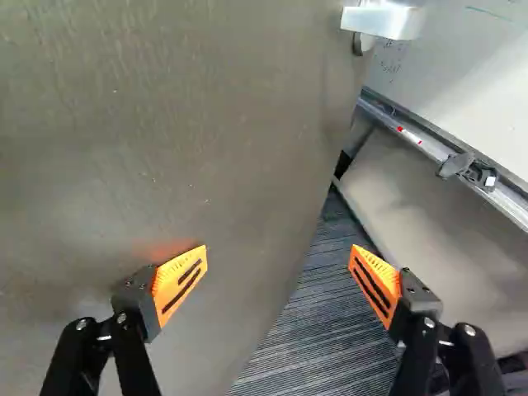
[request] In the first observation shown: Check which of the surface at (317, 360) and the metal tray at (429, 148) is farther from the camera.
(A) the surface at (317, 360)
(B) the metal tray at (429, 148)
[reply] A
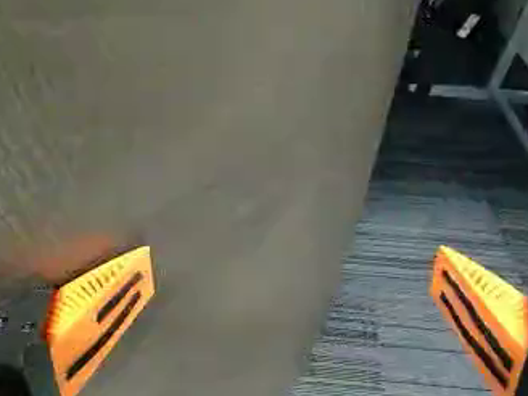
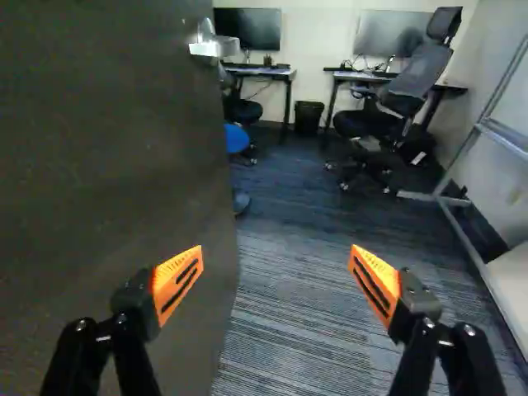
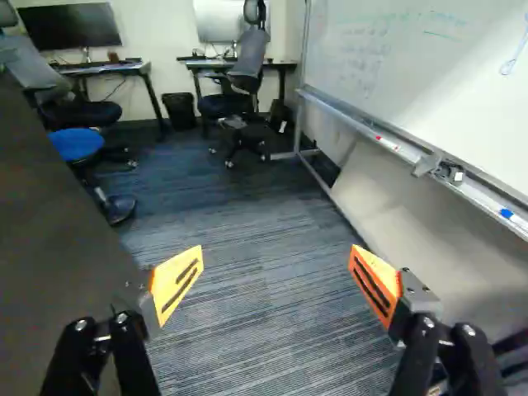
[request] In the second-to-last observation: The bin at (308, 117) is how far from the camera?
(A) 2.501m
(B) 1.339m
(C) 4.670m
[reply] A
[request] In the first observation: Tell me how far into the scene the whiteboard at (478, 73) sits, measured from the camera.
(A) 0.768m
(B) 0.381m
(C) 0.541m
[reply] C
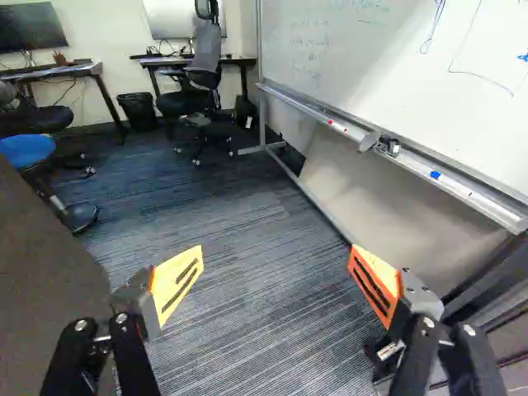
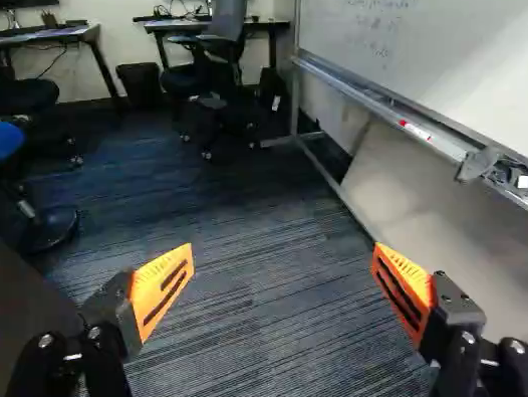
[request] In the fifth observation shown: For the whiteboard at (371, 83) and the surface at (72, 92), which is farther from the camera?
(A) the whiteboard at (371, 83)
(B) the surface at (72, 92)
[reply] B
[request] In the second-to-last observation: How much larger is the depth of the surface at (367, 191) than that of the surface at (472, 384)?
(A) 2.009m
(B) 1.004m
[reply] B
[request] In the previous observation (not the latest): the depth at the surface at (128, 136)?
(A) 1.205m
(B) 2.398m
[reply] B
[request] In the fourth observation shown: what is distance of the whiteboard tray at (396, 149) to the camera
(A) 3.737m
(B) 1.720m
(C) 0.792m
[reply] C
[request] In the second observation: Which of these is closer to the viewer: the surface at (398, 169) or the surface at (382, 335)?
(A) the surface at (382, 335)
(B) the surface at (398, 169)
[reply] A
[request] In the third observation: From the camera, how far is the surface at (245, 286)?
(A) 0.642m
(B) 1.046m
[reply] B
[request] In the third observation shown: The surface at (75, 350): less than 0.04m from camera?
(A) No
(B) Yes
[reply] A
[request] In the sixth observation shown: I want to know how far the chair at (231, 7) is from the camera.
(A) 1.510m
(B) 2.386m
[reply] A
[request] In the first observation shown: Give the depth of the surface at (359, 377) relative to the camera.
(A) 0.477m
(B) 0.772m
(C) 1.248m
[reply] B
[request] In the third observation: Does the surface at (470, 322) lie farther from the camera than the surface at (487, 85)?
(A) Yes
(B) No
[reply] B
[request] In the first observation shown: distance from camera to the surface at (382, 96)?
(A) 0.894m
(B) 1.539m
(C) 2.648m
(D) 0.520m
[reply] A
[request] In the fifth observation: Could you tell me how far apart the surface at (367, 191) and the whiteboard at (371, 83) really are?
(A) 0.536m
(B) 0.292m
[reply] A
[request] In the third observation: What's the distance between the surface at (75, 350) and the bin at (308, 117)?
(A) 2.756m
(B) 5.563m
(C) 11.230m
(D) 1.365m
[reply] A
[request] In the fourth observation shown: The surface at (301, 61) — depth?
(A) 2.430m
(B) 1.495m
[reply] B
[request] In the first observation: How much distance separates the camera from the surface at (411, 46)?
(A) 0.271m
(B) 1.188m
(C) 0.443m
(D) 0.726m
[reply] D
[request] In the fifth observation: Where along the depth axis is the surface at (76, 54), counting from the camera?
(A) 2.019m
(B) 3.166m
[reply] A
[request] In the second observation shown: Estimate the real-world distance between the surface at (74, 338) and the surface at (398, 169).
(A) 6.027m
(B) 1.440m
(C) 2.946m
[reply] B
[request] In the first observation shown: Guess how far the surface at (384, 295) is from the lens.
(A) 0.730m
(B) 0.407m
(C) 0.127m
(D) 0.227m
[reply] C
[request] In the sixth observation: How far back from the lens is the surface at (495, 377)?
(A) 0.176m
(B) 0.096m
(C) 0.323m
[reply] B
